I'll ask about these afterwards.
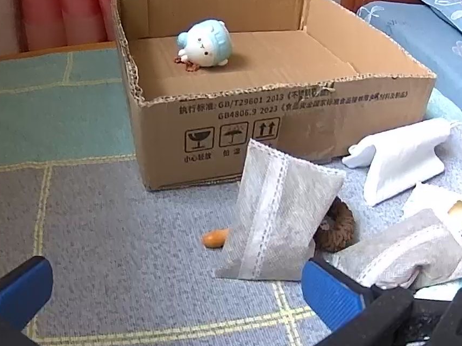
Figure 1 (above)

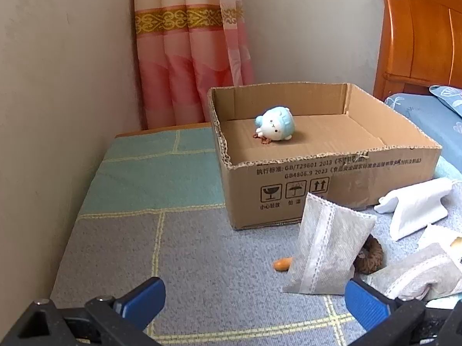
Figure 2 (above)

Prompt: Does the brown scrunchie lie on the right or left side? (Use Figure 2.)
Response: right

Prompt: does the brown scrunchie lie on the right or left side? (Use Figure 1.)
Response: right

